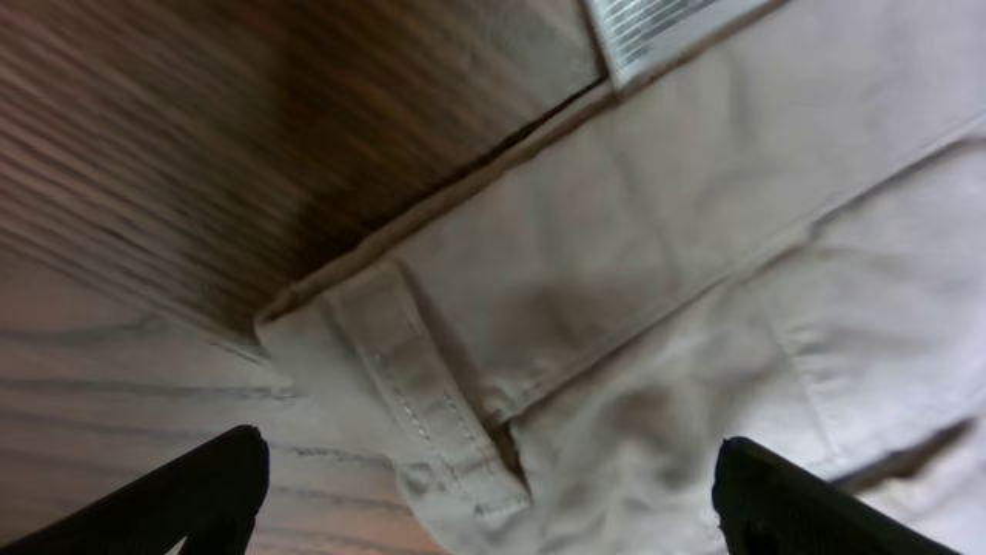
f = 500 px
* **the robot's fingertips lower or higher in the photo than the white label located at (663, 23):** Lower.
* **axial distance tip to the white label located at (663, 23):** 32mm.
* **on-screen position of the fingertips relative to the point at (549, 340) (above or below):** Below.
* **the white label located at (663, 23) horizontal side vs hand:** Right.
